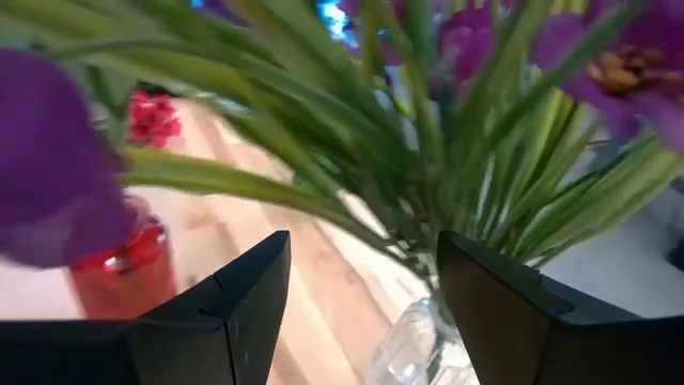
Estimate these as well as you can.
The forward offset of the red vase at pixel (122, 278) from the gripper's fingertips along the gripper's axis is 6.5 cm.
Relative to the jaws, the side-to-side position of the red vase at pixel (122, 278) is 13.1 cm left.
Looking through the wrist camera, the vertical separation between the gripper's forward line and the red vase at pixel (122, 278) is 5.7 cm down.
